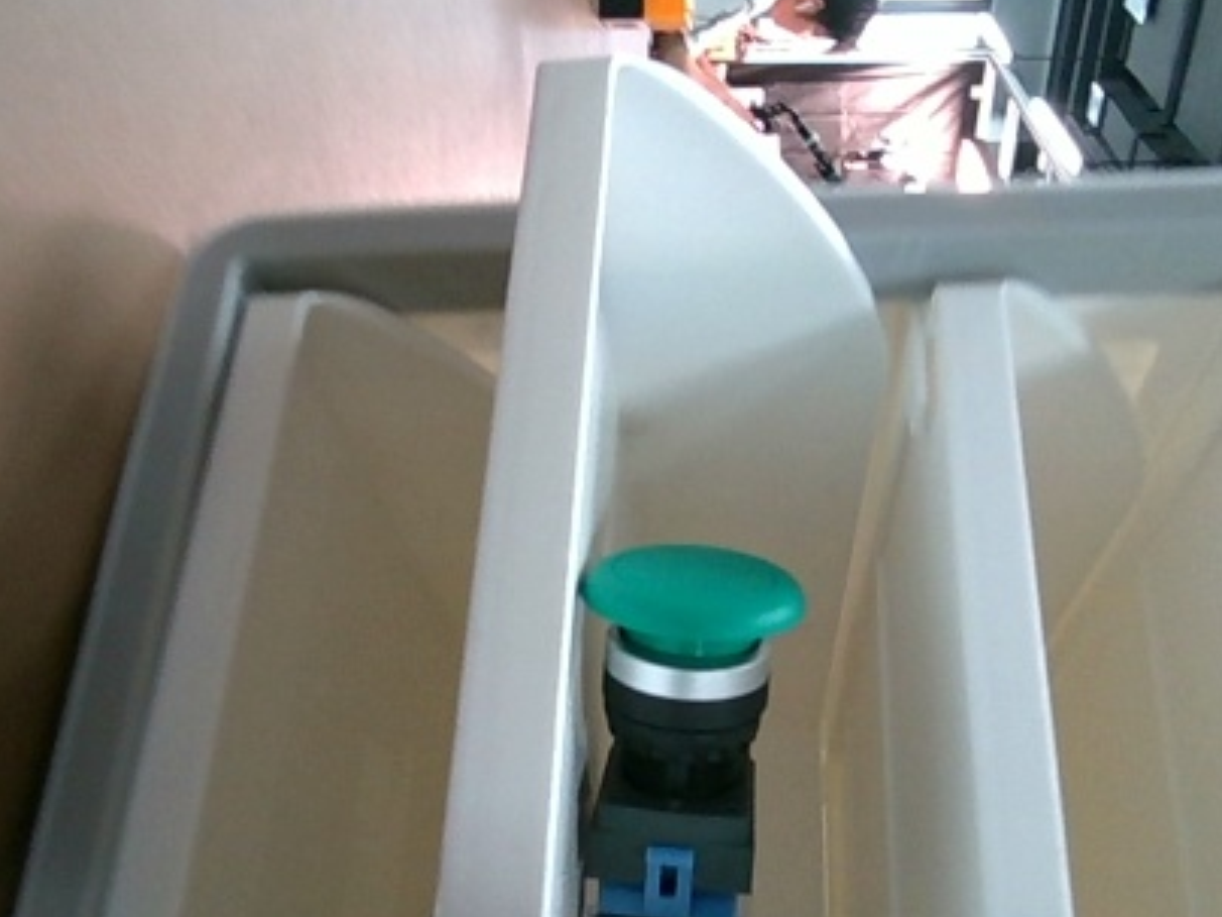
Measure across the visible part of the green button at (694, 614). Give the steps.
Actual span ≈ 2.1 cm
Endpoints: (694, 546), (694, 667)
Span in pixels = 667 - 546 = 121 px
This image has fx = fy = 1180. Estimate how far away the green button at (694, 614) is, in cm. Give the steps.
Distance from the camera = focal length × actual span / span in pixels = 1180 × 2.1 / 121 = 20.5 cm
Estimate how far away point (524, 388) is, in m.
0.159
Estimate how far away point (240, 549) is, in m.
0.210
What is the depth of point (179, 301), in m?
0.227
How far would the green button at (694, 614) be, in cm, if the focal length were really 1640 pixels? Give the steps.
Distance from the camera = focal length × actual span / span in pixels = 1640 × 2.1 / 121 = 28.5 cm
